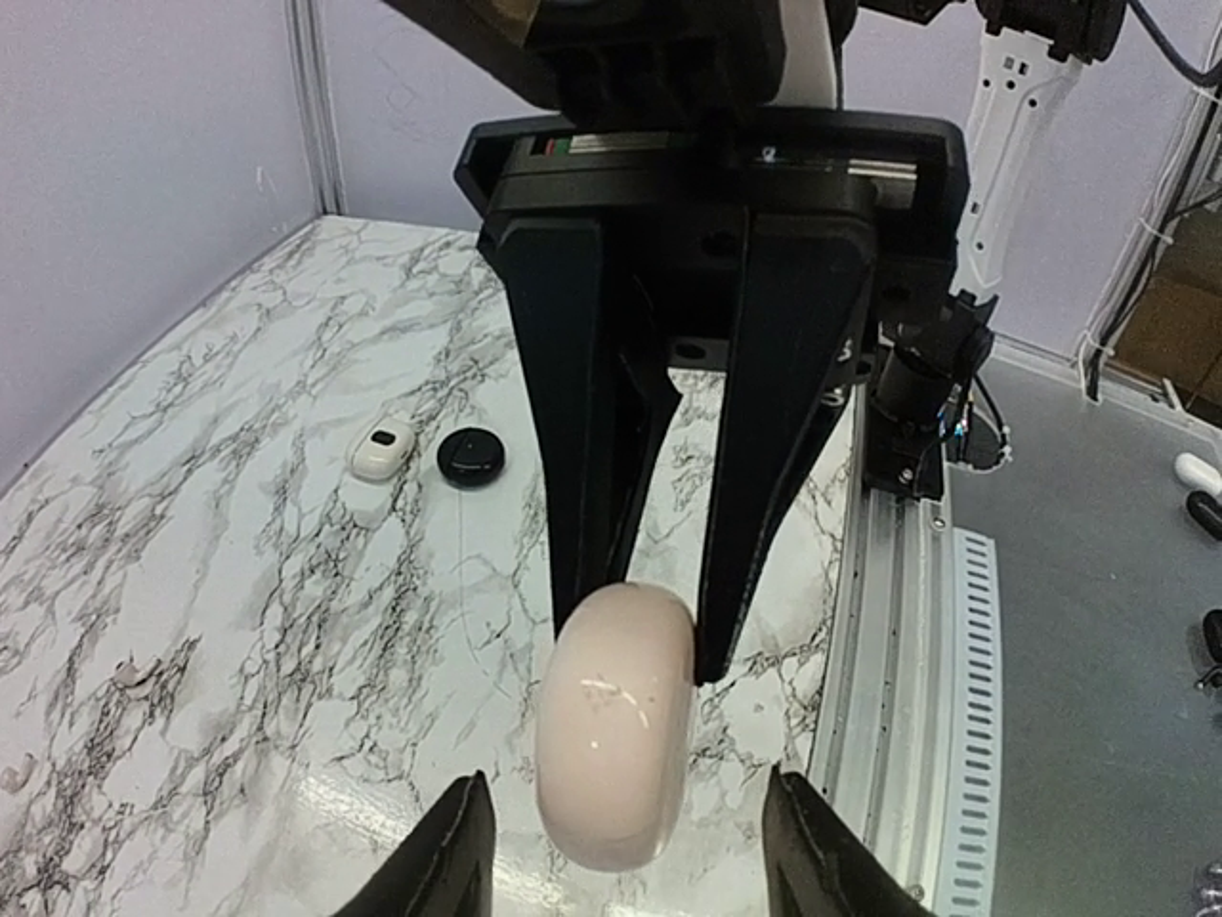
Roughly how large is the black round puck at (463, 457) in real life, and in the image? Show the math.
Actual size ~ 4.9 cm
Endpoints: (438, 457), (505, 457)
Size in the image = 505 - 438 = 67 px
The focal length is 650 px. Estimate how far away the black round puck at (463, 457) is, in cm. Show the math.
Distance = focal length * actual size / size in the image = 650 * 4.9 / 67 = 47.5 cm
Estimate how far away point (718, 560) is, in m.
0.103
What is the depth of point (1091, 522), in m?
0.466
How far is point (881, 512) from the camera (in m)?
0.465
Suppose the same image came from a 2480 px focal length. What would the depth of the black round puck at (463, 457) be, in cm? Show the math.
Distance = focal length * actual size / size in the image = 2480 * 4.9 / 67 = 181.4 cm
